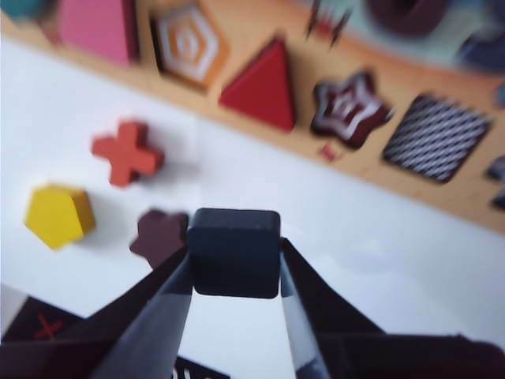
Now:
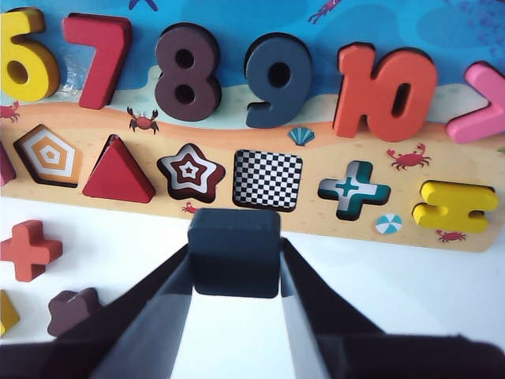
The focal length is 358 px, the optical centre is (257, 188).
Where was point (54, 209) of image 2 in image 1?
[169, 114]
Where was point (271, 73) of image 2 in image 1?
out of view
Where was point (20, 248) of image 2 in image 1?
[122, 148]
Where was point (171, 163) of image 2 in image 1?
[328, 92]
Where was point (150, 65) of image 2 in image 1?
out of view
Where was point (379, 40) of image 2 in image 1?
out of view
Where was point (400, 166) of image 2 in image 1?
out of view
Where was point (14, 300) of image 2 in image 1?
[92, 204]
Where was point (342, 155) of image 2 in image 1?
out of view
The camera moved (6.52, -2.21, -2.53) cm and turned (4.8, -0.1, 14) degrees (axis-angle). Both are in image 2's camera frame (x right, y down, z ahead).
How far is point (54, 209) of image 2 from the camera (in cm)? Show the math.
Same point in image 1: (169, 114)
Lens distortion: small
Without the rotation = (169, 114) rotated by (-4.8, 0.1, -14) degrees = (159, 168)
Shift in x = 159 - 54 = 105 px
Pixels from centre = 159 - 257 = -98 px
Depth = (focal length · move right - pixels from centre · move ahead) / shift = (358 · 6.52 - (-98) · (-2.53)) / 105 = (2334.16 - 247.94) / 105 = 2086.22 / 105 = 19.9 cm
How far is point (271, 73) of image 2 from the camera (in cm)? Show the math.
Same point in image 1: out of view, so can't triangulate
Depth by eye ≈ 15.0 cm
